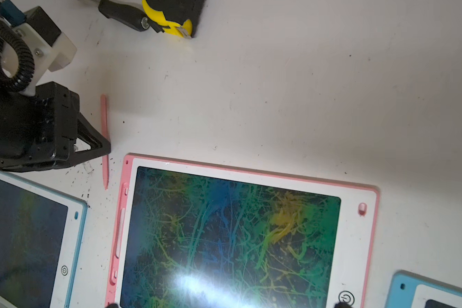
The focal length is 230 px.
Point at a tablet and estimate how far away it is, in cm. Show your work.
Position in the image: (243, 249)
Edge pixels: (112, 259), (363, 295)
Apparent size = √((363 - 112)² + (295 - 259)²) = 254 px
Actual size ≈ 27.8 cm
Distance from the camera = focal length · actual size / apparent size = 230 · 27.8 / 254 = 25.2 cm
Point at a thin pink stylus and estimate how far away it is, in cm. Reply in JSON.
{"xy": [104, 99], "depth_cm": 31.1}
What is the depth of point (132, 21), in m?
0.283
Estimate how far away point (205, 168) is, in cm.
26.0
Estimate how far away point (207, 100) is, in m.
0.264
